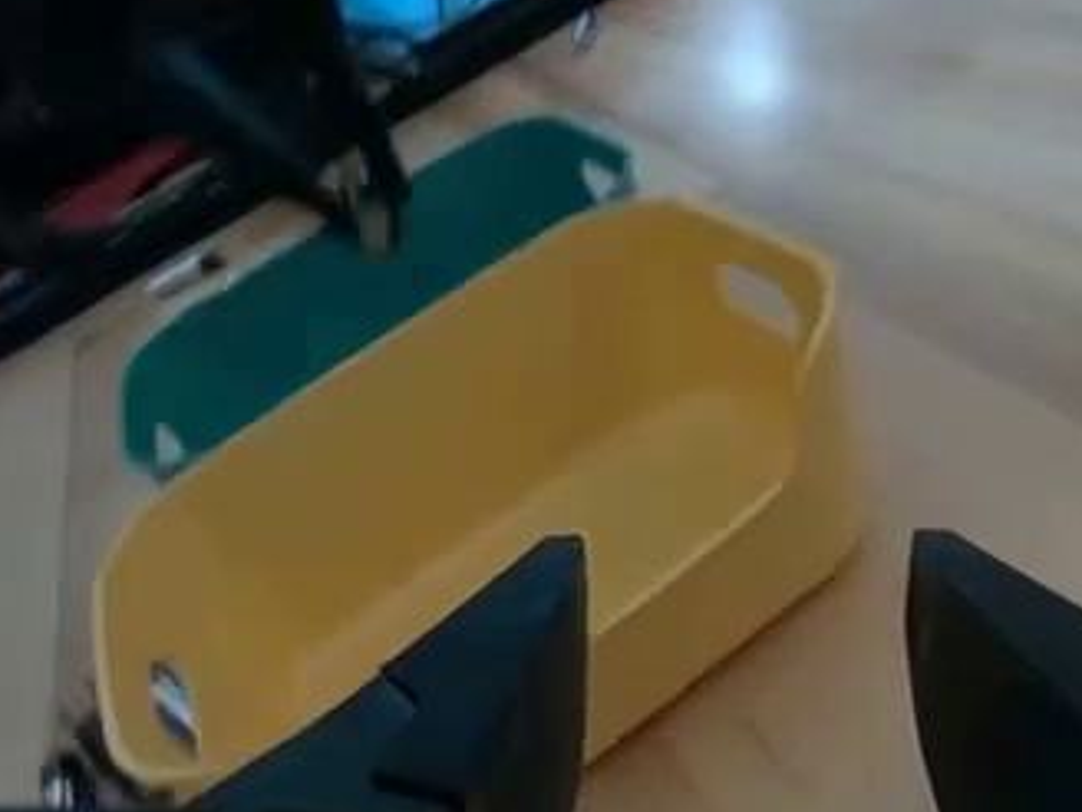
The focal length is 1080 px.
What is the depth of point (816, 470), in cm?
19.8
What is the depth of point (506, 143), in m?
0.350
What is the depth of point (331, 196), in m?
0.290
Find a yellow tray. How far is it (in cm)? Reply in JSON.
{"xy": [605, 401], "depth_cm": 28.0}
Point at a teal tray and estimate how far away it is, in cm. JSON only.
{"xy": [268, 335], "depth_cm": 34.0}
